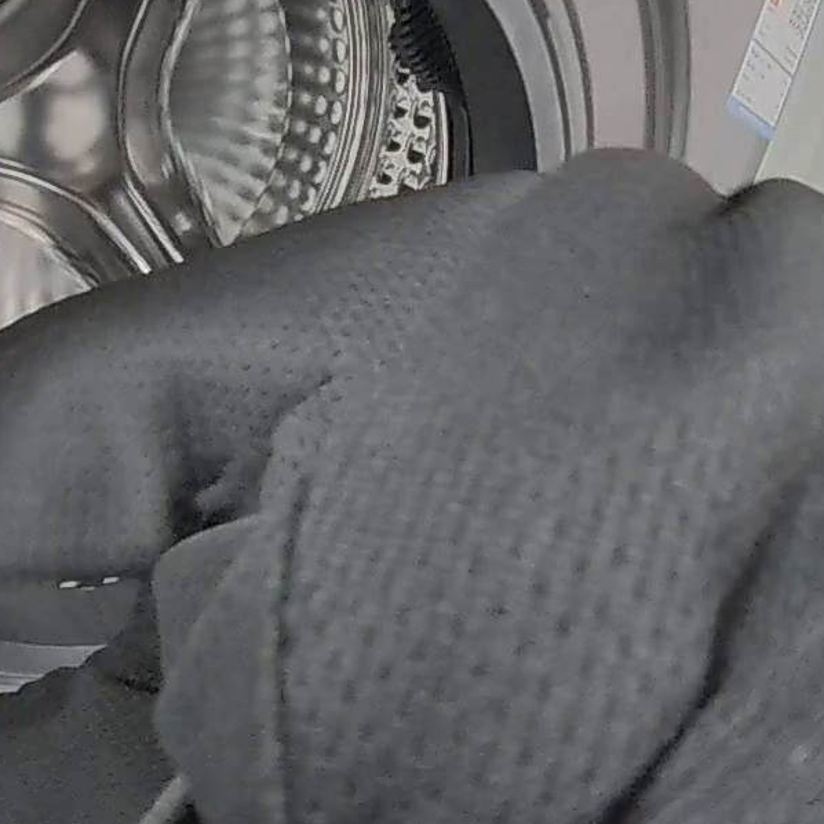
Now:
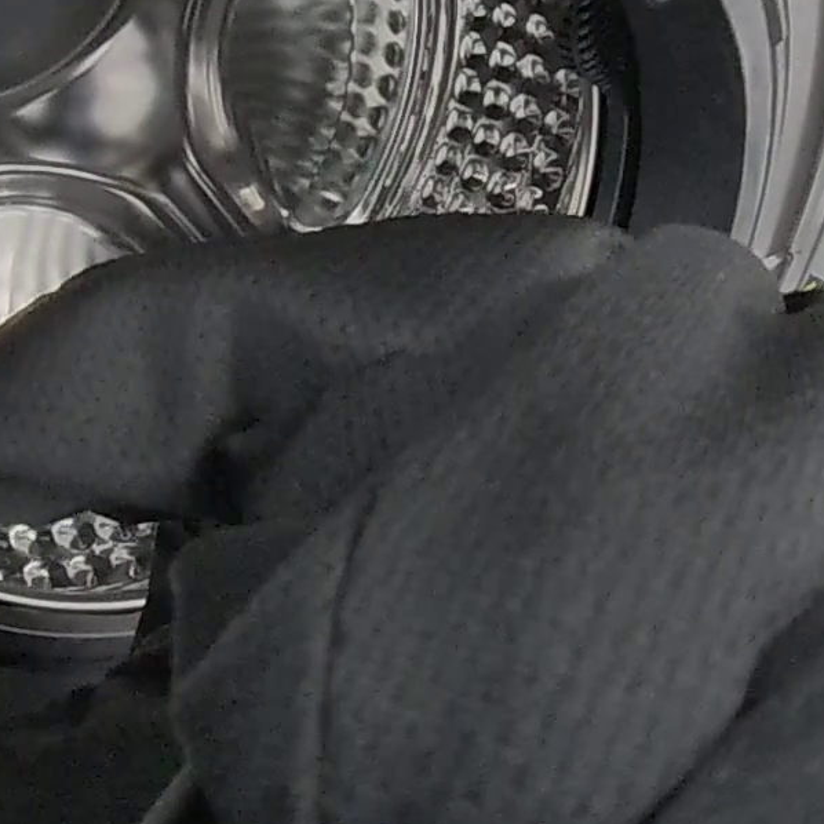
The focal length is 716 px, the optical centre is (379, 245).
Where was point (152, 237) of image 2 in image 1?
[100, 260]
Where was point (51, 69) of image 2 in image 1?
[10, 81]
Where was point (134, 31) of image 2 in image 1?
[82, 60]
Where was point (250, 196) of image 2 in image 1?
[187, 224]
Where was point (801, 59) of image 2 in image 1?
[609, 60]
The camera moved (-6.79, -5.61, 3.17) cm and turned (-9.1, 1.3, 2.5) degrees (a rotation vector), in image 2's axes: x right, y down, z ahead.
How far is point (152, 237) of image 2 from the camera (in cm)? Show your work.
Same point in image 1: (100, 260)
Lens distortion: too large to triangulate
Depth by eye ≈ 42.9 cm
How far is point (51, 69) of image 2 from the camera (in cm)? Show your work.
Same point in image 1: (10, 81)
Lens distortion: too large to triangulate
Depth by eye ≈ 34.1 cm
